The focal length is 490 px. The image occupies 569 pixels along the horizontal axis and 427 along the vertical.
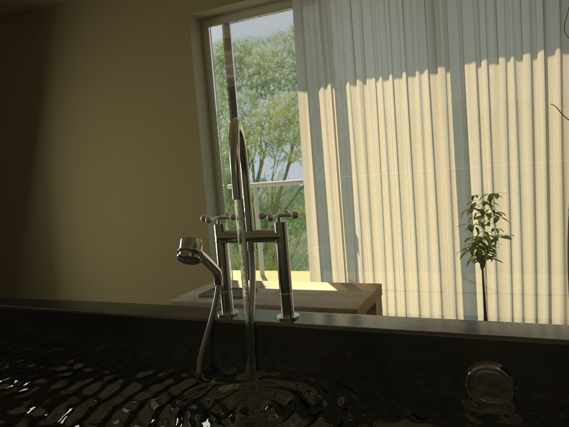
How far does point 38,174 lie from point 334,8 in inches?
121

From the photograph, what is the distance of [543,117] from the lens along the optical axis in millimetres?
2779

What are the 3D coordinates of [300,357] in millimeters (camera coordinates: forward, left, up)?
(1096, -36, -336)

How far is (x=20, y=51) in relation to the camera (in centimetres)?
446

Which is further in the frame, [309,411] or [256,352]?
[256,352]

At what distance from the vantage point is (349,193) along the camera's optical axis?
3284 millimetres

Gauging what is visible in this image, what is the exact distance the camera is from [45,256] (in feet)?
15.1

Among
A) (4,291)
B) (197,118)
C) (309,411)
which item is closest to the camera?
(309,411)

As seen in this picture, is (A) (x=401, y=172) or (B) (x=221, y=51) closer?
(A) (x=401, y=172)

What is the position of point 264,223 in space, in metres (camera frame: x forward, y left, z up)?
(3.80, 0.16, -0.13)

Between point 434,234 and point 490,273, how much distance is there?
0.40m

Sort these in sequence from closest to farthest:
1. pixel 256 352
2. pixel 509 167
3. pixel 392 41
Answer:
1. pixel 256 352
2. pixel 509 167
3. pixel 392 41

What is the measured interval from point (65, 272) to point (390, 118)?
10.6ft

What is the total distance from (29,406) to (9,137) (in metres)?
4.27

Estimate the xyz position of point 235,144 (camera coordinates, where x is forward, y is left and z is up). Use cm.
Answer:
(93, 9, 11)

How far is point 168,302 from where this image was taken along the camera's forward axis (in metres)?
4.05

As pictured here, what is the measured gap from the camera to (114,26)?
400 cm

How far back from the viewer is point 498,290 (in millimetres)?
2949

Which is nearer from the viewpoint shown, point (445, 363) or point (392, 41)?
point (445, 363)

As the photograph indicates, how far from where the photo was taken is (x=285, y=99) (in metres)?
3.63

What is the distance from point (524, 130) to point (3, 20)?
447cm

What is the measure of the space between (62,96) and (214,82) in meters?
1.46

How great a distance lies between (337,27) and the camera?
126 inches
